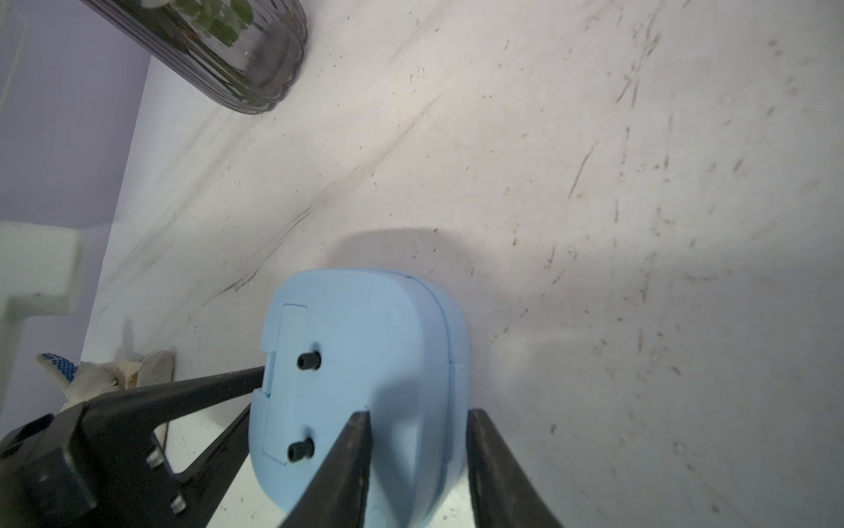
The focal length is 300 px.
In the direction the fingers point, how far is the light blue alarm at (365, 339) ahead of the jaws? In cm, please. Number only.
2
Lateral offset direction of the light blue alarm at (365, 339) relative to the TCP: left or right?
left
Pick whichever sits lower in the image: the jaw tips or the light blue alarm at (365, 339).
the jaw tips
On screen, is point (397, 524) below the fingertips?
yes
